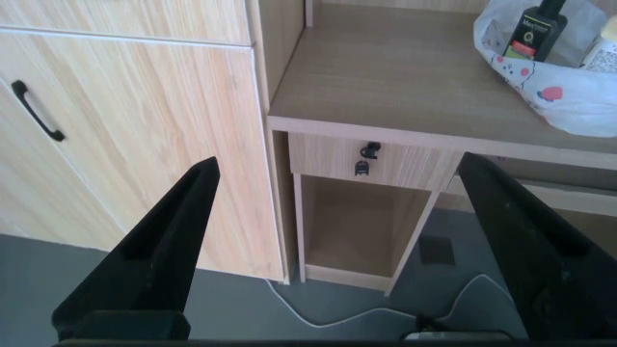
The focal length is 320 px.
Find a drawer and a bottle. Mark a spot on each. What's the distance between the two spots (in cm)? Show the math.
Drawer: at (408, 167), depth ≈ 55.5 cm
Bottle: at (543, 23), depth ≈ 52.0 cm
Offset in the image plane ≈ 32.3 cm
Depth offset = 55.5 − 52.0 = 3.5 cm
Total distance = √(offset in the image plane² + depth offset²) = √(32.3² + 3.5²) = 32.5 cm
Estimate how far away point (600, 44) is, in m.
0.431
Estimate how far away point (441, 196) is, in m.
1.140
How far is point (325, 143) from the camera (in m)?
0.542
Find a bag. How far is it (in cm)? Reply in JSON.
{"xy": [569, 93], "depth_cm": 45.2}
